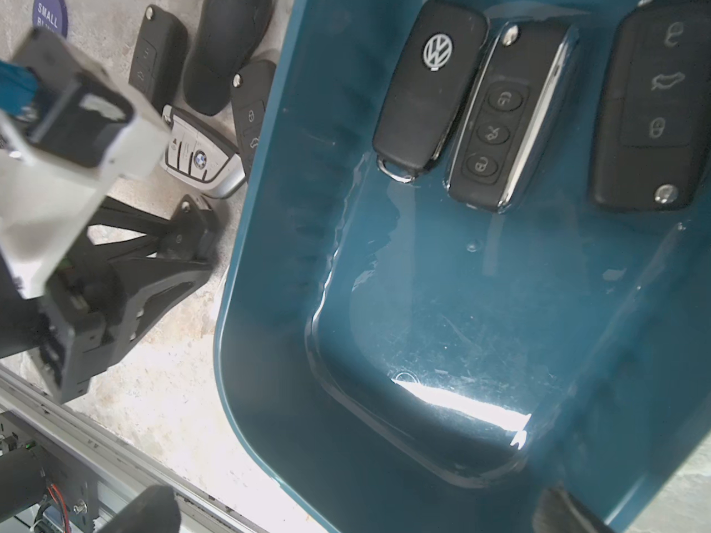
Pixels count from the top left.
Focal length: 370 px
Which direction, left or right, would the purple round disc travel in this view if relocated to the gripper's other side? Right
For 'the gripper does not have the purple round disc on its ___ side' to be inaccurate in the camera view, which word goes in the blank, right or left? Left
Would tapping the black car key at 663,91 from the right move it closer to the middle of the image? Yes
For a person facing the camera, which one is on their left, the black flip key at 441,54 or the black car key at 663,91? The black car key
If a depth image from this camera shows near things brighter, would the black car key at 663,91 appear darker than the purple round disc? No
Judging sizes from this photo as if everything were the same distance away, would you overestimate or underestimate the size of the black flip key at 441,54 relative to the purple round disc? Overestimate
